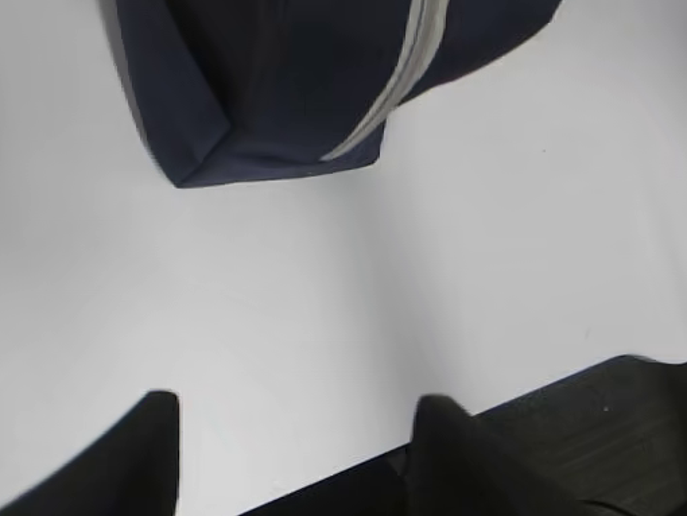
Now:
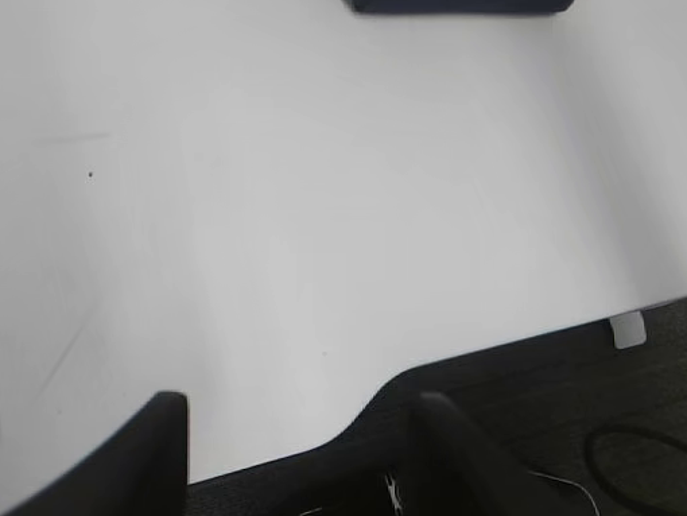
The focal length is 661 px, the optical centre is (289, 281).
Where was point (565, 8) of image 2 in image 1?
[369, 165]
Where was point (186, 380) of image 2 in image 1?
out of view
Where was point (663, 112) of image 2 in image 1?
[445, 258]
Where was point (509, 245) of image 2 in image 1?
[312, 399]
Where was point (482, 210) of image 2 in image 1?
[289, 369]
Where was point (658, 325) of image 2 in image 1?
hidden
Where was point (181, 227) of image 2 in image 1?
[13, 421]
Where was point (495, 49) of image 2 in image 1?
[302, 209]
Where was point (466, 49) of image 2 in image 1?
[276, 211]
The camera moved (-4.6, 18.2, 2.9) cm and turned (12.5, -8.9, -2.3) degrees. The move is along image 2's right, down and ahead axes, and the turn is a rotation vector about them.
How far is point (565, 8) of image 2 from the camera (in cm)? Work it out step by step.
Same point in image 1: (369, 165)
Lens distortion: small
Without the rotation = (369, 165) rotated by (-12.5, 8.9, 2.3) degrees = (476, 315)
Parallax in y = 315 - 8 = 307 px
Pixels from centre = 315 - 281 = 34 px
Depth = (focal length * move down - pixels from centre * move ahead) / parallax = (661 * 18.2 - 34 * 2.9) / 307 = (12030.2 - 98.6) / 307 = 11931.6 / 307 = 38.9 cm
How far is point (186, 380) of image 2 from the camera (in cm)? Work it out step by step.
Same point in image 1: out of view, so can't triangulate
Depth ~ 31.8 cm
